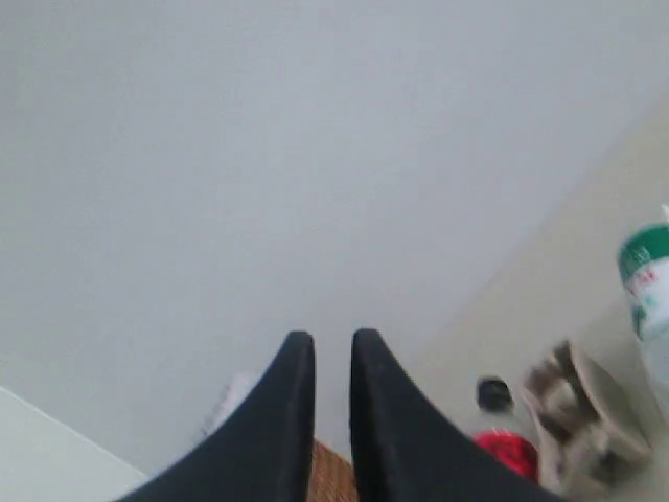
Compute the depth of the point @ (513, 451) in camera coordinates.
about 0.408 metres
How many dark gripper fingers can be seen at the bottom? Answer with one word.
Two
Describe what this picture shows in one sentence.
A blurry, tilted view past dark gripper fingers shows a green and white object, a red object and some brownish items near a plain grey area.
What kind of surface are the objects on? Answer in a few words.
A plain beige surface
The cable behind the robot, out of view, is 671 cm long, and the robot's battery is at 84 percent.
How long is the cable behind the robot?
The cable is 671 cm long.
